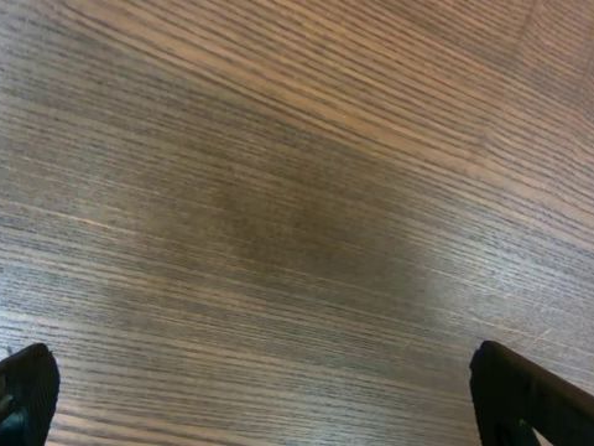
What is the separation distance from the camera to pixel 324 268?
6.04 inches

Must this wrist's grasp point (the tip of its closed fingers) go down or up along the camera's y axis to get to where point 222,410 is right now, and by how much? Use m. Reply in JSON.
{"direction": "down", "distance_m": 0.037}

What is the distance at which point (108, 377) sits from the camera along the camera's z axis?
0.14m

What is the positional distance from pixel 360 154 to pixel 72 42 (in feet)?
0.34

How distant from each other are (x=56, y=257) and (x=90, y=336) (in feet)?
0.10

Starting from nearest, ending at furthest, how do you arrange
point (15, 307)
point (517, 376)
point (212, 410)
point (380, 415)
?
point (517, 376), point (15, 307), point (212, 410), point (380, 415)

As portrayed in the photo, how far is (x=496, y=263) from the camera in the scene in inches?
6.96

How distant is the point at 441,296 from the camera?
171mm

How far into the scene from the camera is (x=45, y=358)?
8.4cm

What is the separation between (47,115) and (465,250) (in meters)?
0.16

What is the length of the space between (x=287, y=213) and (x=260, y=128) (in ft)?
0.10

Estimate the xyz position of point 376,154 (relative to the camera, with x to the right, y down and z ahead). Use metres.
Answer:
(0.029, -0.026, 0.153)

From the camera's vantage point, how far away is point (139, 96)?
12.5 centimetres

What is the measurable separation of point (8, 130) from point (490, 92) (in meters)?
0.17

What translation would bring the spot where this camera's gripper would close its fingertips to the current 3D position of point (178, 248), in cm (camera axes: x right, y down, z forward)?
(-3.3, -2.5, 4.1)

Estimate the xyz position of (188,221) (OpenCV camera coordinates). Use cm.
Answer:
(-3.7, -0.1, 13.6)

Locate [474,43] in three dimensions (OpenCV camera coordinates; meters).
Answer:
(0.068, -0.069, 0.158)

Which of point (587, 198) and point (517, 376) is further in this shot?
point (587, 198)

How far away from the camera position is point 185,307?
140 millimetres

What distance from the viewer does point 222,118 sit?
0.440 ft

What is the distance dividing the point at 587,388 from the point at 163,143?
0.23 meters

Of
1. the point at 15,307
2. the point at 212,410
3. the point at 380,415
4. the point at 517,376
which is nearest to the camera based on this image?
the point at 517,376

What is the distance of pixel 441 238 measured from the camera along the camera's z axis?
0.547 feet

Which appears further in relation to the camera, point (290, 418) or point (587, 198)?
point (587, 198)

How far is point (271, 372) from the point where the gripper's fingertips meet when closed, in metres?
0.06

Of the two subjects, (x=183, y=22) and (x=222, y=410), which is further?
(x=222, y=410)

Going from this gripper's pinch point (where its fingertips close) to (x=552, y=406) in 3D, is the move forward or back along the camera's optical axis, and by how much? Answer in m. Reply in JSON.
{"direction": "back", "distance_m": 0.023}
